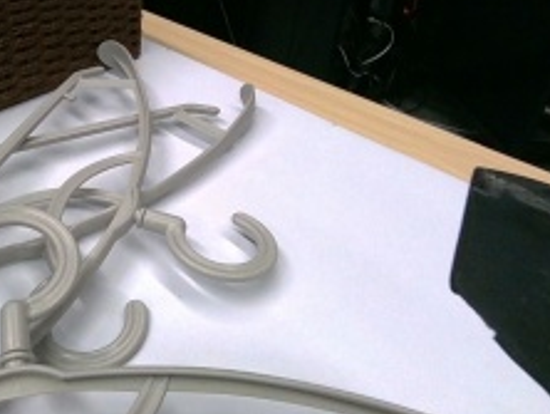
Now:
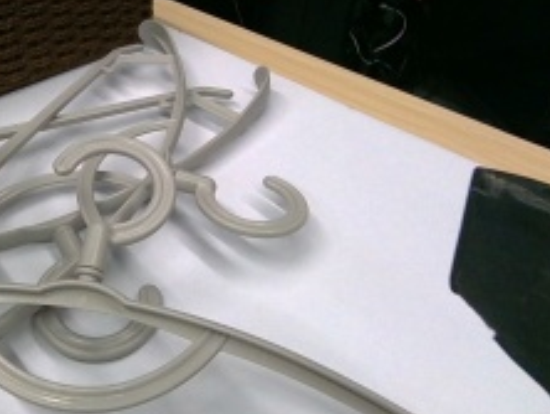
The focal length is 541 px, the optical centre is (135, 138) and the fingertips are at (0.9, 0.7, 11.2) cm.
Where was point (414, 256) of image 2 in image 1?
[396, 272]
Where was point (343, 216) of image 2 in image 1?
[325, 233]
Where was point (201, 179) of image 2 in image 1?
[171, 219]
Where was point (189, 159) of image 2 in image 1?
[172, 179]
